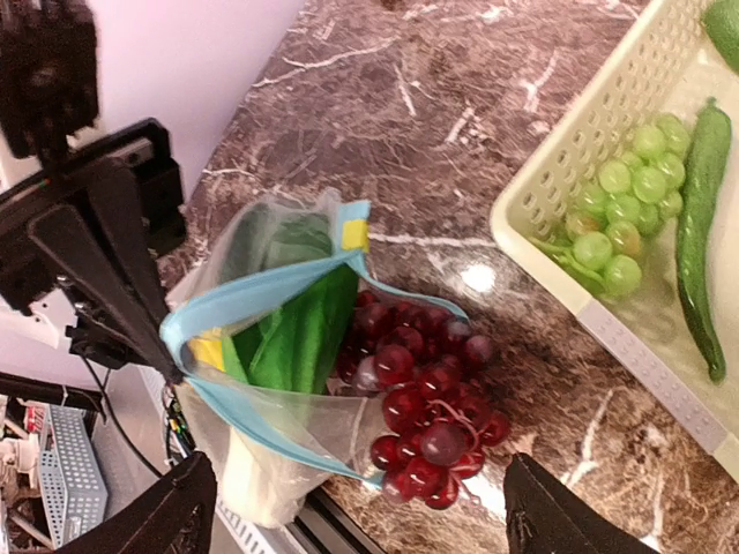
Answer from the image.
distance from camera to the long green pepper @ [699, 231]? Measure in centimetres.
15.7 centimeters.
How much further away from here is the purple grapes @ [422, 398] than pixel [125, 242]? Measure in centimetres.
6.0 centimeters.
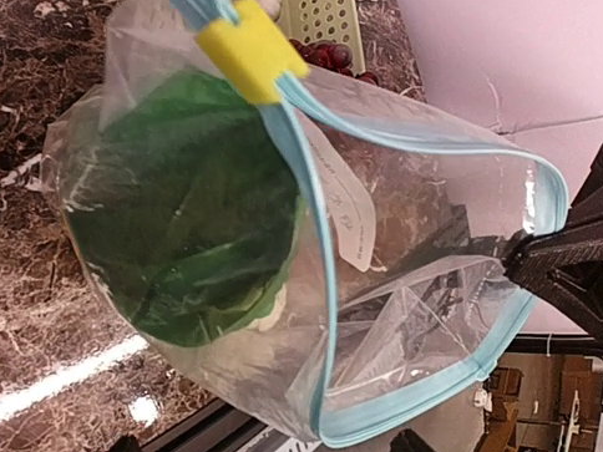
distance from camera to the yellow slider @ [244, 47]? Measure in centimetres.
7.7 centimeters.
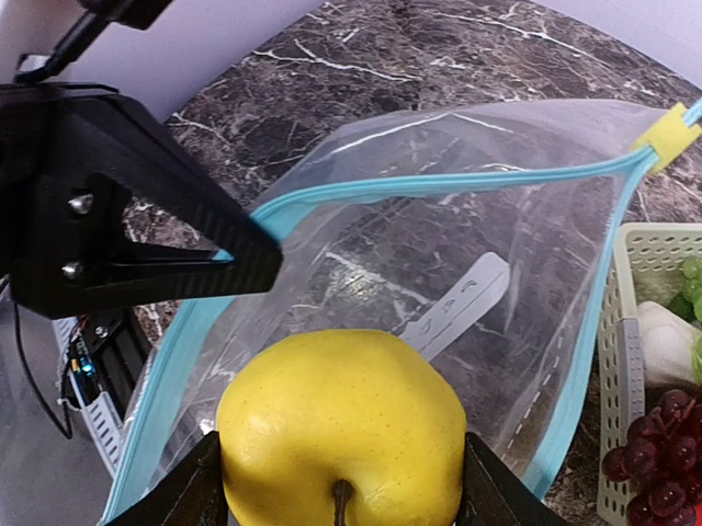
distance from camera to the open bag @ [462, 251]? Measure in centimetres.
30.8 centimeters.
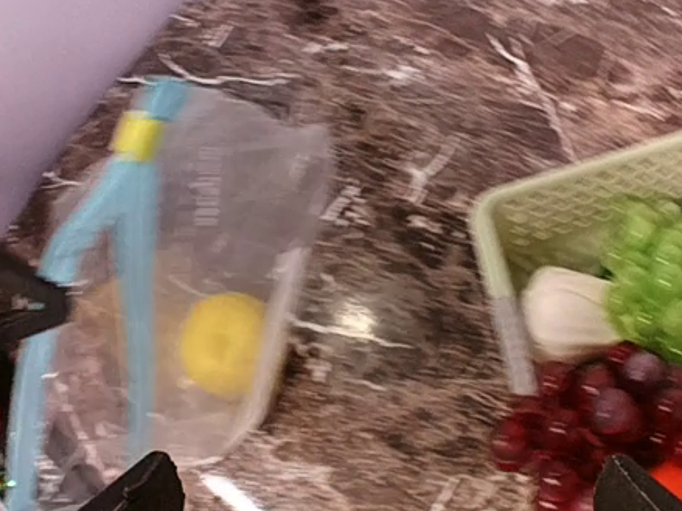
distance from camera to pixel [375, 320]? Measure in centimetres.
38.9 centimeters.
